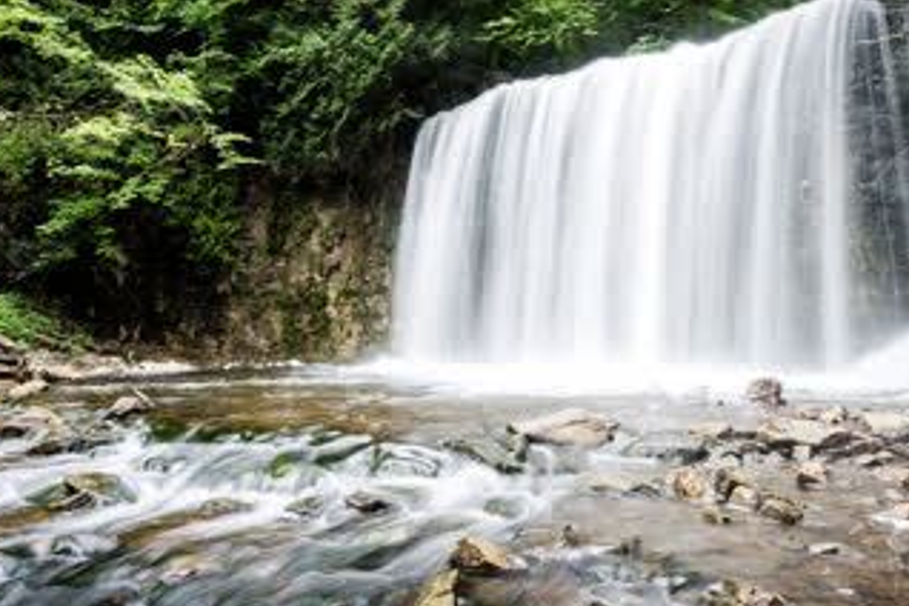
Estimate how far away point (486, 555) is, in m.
3.45
